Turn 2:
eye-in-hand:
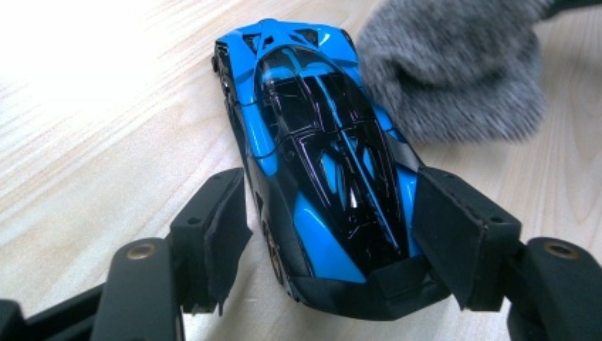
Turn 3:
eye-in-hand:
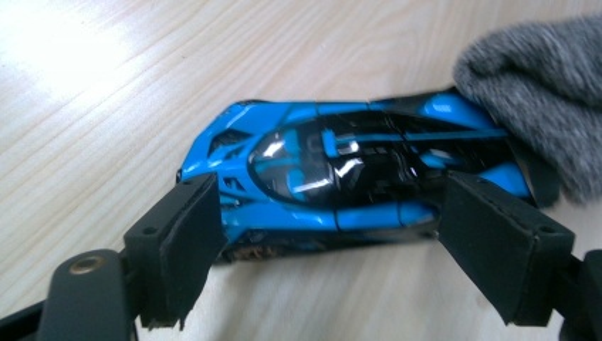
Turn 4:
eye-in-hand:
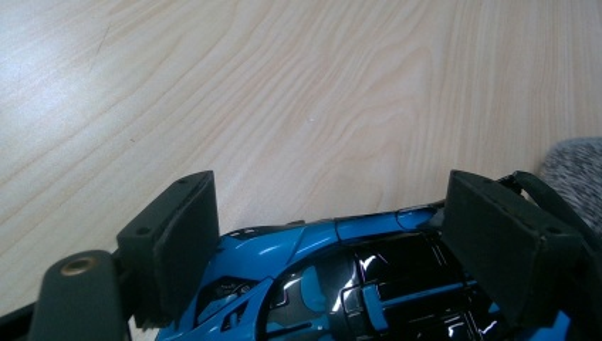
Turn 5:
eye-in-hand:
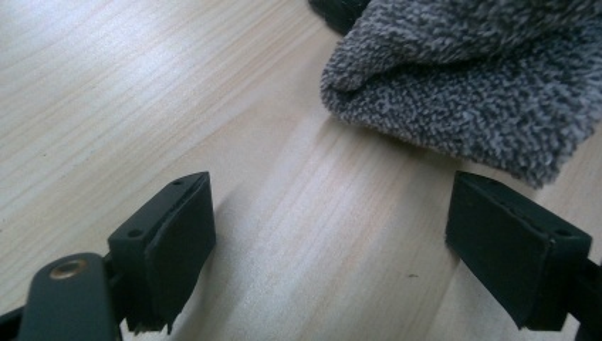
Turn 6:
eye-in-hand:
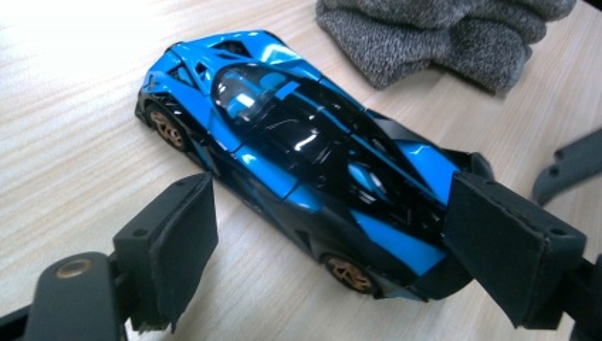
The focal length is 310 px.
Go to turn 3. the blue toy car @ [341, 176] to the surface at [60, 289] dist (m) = 0.092
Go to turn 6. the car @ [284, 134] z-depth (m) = 0.101
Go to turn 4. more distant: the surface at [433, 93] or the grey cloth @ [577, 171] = surface at [433, 93]
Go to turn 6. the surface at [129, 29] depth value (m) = 0.160
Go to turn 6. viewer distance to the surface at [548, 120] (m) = 0.209
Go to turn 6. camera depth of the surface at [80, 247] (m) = 0.104
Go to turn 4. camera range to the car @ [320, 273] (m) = 0.086
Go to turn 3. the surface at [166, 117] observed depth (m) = 0.162
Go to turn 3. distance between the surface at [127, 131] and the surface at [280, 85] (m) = 0.085
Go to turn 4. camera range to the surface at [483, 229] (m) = 0.074
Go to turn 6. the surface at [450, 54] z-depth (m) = 0.194
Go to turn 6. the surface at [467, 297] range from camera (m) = 0.129
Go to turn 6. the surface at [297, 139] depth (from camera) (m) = 0.101
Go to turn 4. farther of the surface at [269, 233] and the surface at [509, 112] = surface at [509, 112]
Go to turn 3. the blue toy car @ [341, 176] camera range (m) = 0.123
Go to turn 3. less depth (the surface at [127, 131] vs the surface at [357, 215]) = surface at [357, 215]
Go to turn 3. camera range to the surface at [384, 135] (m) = 0.130
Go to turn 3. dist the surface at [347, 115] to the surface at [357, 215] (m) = 0.043
